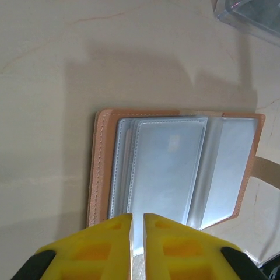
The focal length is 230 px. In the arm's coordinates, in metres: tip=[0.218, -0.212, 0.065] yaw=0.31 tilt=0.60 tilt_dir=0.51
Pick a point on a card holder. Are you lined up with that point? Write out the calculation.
Card holder: at (169, 169)
Spot straight below the gripper: (93, 180)
Error right in the image ≈ 0.049 m
Error up in the image ≈ -0.004 m
Image right, in the arm's axes = (cos(yaw), sin(yaw)) = (cos(0.31), sin(0.31)) = (0.952, 0.305)
Image up, in the arm's axes = (-sin(yaw), cos(yaw)) = (-0.305, 0.952)
Move = error right × image right + error up × image up = 0.049 × (0.952, 0.305) + (-0.004) × (-0.305, 0.952) = (0.048, 0.011) m
Target = tip + move = (0.218, -0.212) + (0.048, 0.011) = (0.266, -0.201) m
Length of the move = √(0.048² + 0.011²) = 0.049 m
Lined up (within 0.02 m)? 0.049 ≥ 0.02, so no
